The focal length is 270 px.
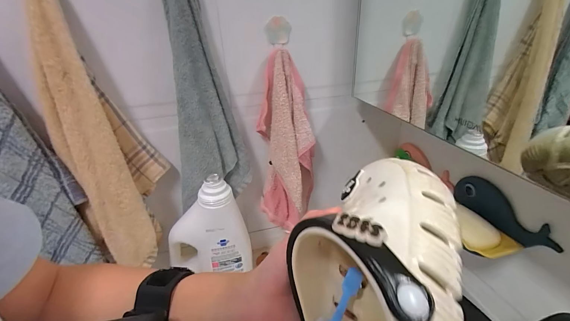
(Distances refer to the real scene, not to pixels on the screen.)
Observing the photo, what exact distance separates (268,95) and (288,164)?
13.0 centimetres

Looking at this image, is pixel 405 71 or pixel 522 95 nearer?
pixel 405 71

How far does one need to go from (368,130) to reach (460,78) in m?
0.224

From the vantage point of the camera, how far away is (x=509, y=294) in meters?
0.447

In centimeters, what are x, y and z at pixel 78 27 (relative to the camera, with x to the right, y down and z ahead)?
(-29.7, -19.1, 39.3)

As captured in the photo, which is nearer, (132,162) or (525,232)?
(525,232)

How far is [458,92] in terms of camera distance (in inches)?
23.52

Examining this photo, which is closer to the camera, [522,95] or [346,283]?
[346,283]

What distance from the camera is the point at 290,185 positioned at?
52.8cm

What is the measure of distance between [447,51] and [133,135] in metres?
0.640

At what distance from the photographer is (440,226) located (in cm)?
17.7

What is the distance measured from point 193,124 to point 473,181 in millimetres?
479

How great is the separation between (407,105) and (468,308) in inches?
15.56

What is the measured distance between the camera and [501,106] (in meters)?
0.657

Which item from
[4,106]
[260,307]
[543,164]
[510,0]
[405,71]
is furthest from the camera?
[510,0]

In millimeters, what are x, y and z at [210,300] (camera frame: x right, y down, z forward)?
(-62, 116, 226)

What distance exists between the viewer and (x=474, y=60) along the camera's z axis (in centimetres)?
56.7

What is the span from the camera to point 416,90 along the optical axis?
55.4cm

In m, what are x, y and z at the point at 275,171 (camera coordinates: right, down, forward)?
(-0.018, 0.022, 0.538)

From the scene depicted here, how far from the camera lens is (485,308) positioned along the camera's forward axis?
48.0 centimetres

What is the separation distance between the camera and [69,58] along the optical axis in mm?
373

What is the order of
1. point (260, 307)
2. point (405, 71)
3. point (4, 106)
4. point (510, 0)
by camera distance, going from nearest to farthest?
1. point (260, 307)
2. point (4, 106)
3. point (405, 71)
4. point (510, 0)

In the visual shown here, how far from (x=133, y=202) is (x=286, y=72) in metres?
0.339
